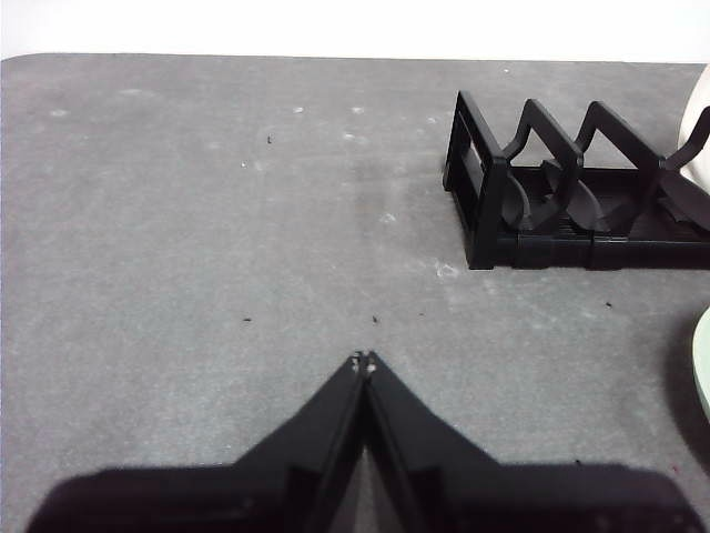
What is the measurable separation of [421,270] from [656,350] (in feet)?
0.463

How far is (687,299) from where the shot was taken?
0.319 metres

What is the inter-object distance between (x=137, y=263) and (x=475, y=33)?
59.5 cm

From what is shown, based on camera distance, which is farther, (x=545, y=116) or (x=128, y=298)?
(x=545, y=116)

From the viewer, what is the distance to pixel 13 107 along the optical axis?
514 millimetres

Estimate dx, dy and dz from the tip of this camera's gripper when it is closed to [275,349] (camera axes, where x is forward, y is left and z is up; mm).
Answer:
(137, 47, -17)

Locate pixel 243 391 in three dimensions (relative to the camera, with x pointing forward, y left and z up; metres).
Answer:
(0.247, 0.059, -0.061)

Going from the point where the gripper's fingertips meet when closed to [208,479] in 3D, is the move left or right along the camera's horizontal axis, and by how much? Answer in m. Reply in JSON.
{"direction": "left", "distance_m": 0.017}

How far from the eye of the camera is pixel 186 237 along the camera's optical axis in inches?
13.65

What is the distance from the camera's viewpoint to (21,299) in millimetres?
291

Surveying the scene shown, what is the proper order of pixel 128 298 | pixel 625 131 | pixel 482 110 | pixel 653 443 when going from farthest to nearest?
pixel 482 110 > pixel 625 131 > pixel 128 298 > pixel 653 443

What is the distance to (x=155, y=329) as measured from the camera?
0.277 meters

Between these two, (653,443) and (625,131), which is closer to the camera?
(653,443)

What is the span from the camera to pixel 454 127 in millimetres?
396

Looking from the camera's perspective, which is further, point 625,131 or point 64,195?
point 64,195

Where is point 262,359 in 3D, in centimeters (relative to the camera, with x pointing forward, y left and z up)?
(26.3, 5.3, -4.8)

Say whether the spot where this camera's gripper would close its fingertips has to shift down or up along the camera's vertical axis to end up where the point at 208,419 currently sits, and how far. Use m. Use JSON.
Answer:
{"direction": "down", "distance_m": 0.043}

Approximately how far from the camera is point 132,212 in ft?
1.207

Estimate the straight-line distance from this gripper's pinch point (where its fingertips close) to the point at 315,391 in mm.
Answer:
123

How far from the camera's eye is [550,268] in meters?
0.339

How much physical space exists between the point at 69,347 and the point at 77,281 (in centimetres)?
5.6

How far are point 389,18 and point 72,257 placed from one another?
0.544 m

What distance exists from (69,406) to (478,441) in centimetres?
19.0

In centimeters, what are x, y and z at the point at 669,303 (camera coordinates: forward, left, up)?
(31.4, -19.0, -2.3)

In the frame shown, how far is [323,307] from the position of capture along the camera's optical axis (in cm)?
29.8

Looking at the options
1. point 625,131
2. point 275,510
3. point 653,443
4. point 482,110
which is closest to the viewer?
point 275,510

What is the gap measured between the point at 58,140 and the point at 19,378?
0.947ft
